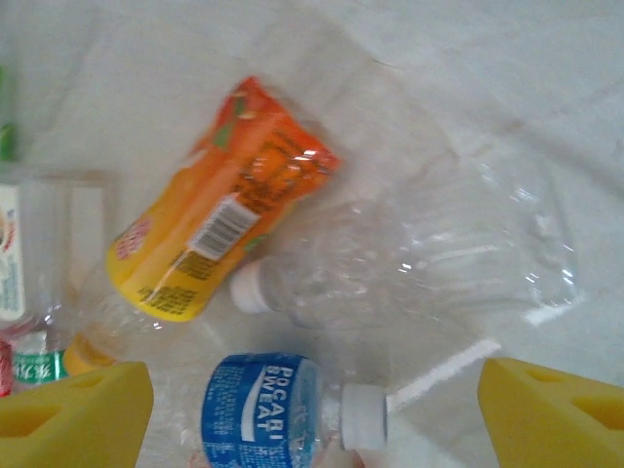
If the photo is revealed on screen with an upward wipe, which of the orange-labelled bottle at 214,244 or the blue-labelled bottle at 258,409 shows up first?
The blue-labelled bottle
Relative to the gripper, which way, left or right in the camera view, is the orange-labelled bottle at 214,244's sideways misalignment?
Left
